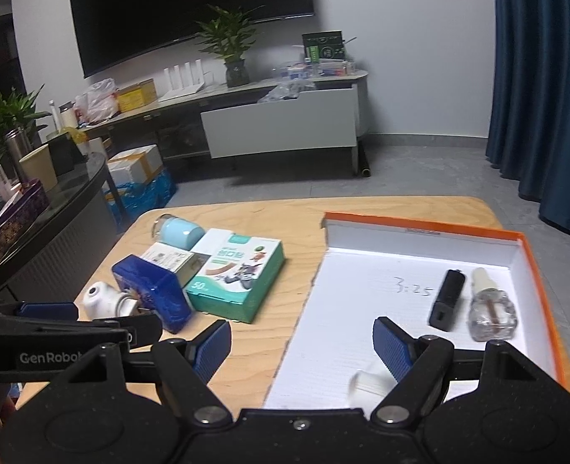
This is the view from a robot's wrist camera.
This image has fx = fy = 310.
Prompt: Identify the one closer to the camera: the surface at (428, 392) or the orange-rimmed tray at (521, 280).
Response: I'd say the surface at (428, 392).

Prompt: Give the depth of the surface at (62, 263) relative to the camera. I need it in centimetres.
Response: The camera is 54.7 centimetres from the surface at (62, 263).

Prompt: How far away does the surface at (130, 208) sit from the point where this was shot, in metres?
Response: About 1.220 metres.

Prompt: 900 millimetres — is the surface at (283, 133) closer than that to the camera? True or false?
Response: false

